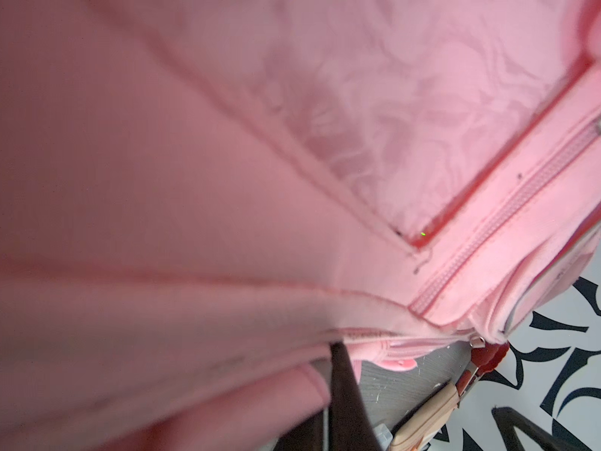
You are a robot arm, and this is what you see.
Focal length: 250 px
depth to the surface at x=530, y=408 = 0.573 m.
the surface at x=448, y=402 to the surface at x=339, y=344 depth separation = 0.366 m.
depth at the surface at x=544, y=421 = 0.551 m.
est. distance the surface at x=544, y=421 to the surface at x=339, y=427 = 0.835 m.
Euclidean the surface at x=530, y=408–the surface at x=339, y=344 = 0.821 m.
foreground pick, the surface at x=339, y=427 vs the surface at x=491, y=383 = The surface at x=339, y=427.
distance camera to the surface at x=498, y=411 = 0.181 m.
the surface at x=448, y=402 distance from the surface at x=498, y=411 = 0.342 m.
